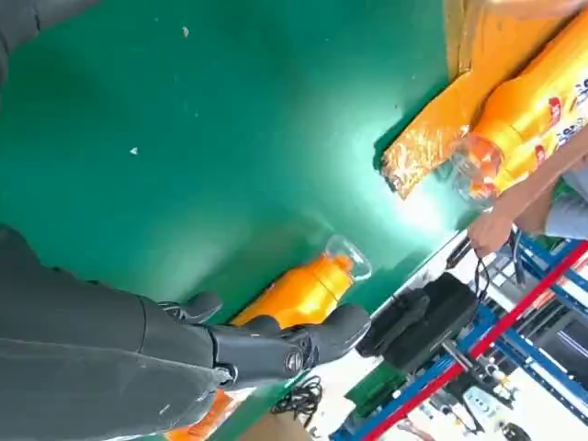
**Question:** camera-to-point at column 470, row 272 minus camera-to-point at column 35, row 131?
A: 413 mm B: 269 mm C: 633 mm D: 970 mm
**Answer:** D

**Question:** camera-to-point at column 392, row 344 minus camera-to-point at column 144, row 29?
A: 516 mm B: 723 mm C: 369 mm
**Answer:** B

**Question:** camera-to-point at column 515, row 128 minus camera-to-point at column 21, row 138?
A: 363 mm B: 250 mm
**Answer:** B

